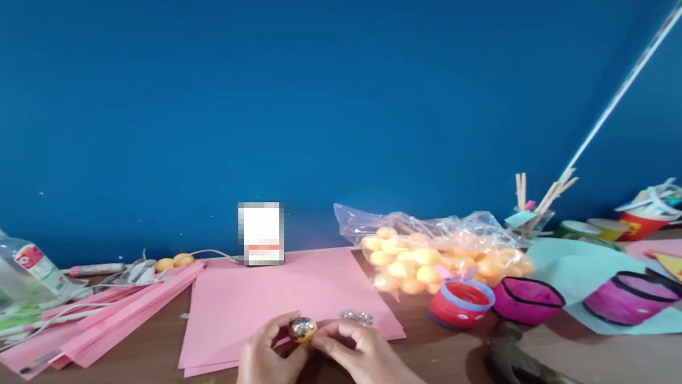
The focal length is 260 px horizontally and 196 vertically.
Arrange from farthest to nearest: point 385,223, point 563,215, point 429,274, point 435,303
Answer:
point 563,215 > point 385,223 > point 429,274 > point 435,303

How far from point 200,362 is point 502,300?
43.3 cm

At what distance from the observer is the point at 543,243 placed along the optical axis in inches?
24.13

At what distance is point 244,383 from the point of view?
0.21m

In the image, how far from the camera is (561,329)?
0.41 meters

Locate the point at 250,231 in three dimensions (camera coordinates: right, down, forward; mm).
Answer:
(-164, 95, 433)

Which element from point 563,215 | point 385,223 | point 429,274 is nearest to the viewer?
point 429,274

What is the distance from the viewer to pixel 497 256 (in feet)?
1.57

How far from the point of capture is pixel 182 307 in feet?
1.13

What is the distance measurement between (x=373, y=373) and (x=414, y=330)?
5.98 inches

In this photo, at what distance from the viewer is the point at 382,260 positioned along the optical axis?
0.49m

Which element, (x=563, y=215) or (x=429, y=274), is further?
(x=563, y=215)

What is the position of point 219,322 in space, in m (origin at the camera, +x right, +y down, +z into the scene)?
(-0.173, 0.252, 0.317)

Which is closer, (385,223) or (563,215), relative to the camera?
(385,223)

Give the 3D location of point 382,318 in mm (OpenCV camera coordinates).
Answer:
(62, 254, 375)

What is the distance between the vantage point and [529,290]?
1.445 feet

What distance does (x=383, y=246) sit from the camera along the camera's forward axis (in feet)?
1.59

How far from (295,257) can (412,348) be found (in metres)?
0.27

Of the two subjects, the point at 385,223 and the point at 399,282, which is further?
the point at 385,223

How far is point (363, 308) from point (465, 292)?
15.7cm

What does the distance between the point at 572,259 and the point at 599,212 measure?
271 mm

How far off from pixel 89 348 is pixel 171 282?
139 mm

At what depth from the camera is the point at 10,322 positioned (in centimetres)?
25.9
